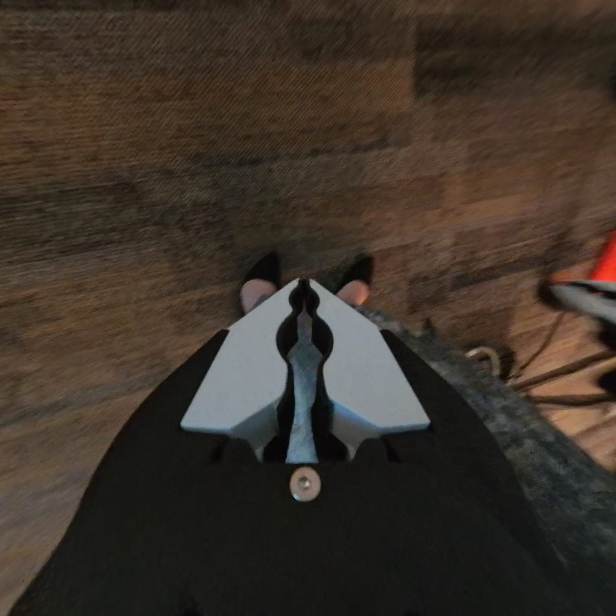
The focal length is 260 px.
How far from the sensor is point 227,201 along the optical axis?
59.2 centimetres

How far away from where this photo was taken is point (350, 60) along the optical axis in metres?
0.556

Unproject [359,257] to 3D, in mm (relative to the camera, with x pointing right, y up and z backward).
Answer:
(149, 144, -742)

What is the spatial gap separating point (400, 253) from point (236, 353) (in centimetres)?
77.2

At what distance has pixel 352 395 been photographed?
0.072 metres

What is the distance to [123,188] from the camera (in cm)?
52.9

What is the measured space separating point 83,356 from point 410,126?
0.986 m

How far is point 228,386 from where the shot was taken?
0.074 metres

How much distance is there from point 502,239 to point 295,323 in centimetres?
103.3

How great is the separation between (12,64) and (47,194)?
197 millimetres

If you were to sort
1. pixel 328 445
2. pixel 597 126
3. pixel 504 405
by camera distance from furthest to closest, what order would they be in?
1. pixel 597 126
2. pixel 328 445
3. pixel 504 405

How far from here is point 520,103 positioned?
702 millimetres

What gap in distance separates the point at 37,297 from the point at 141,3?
1.950ft

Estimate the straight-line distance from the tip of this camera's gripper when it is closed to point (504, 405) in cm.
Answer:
17.2

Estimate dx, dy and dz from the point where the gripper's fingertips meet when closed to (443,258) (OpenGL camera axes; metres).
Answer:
(0.435, 0.143, -0.675)

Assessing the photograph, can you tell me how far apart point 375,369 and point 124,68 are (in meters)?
0.687

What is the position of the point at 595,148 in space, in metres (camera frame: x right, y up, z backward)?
(0.927, 0.515, -0.833)

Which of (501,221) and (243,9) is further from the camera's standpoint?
(501,221)

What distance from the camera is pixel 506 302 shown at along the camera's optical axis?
991 mm

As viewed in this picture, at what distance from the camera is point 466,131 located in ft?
2.258

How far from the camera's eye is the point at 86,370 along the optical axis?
64.8 centimetres

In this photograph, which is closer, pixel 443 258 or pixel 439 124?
pixel 439 124

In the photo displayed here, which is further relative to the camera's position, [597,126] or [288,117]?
[597,126]

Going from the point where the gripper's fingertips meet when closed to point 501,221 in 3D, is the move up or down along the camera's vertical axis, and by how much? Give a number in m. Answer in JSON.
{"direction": "up", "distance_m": 0.267}

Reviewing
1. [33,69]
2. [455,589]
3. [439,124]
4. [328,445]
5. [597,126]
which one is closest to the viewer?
[455,589]

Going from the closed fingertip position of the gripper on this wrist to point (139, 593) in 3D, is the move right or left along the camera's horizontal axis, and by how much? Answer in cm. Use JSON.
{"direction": "left", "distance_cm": 2.5}

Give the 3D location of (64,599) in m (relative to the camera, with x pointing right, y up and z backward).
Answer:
(-0.036, -0.044, -0.039)
